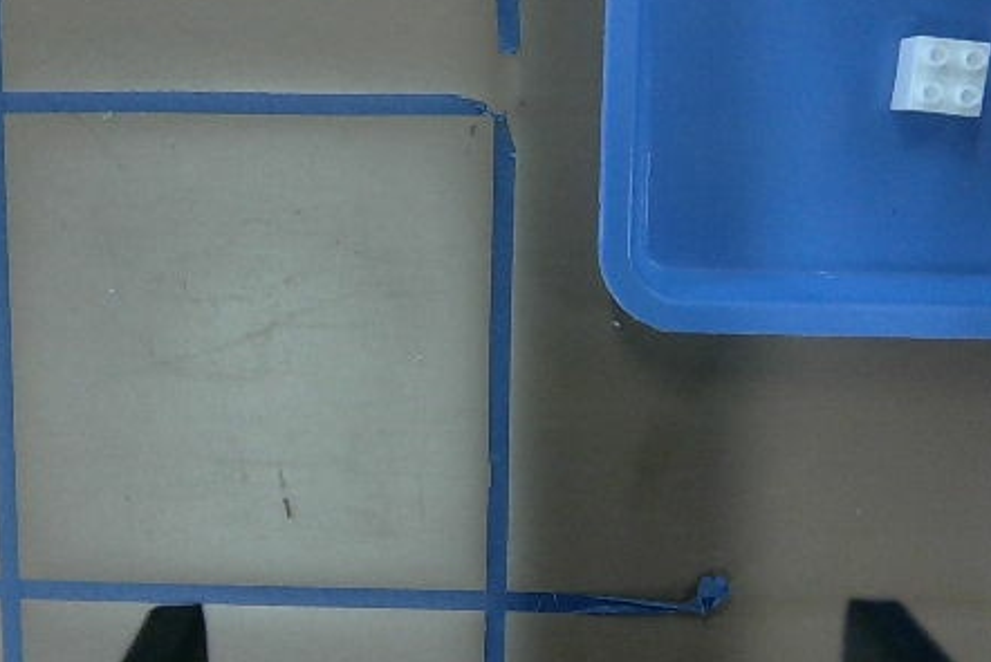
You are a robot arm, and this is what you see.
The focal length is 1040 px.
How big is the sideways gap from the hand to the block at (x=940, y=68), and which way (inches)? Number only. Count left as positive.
-7.8

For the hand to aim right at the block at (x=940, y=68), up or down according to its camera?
up

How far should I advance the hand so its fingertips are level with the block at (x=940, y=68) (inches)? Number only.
12.0

